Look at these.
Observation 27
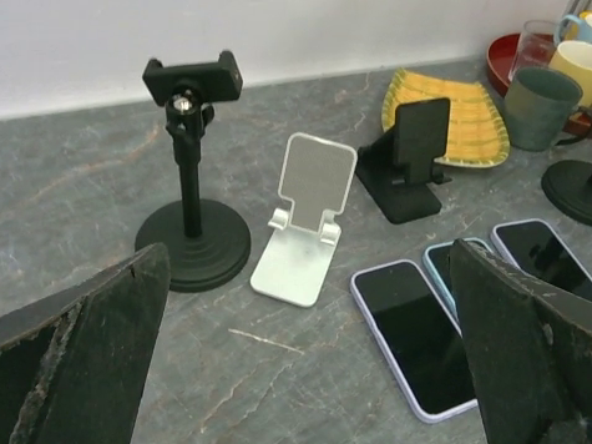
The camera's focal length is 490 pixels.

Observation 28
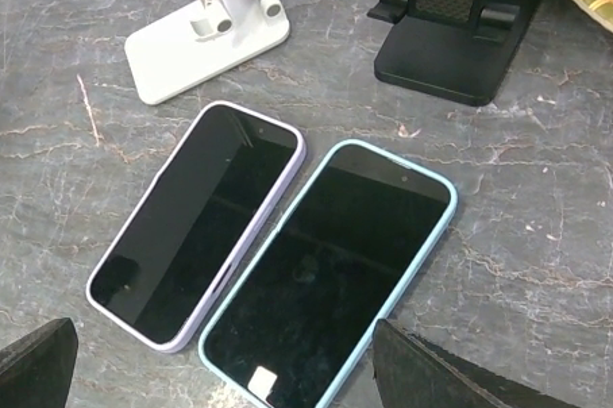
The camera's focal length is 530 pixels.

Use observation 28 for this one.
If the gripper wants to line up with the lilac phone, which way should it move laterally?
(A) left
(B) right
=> (A)
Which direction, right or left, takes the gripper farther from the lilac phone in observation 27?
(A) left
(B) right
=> (A)
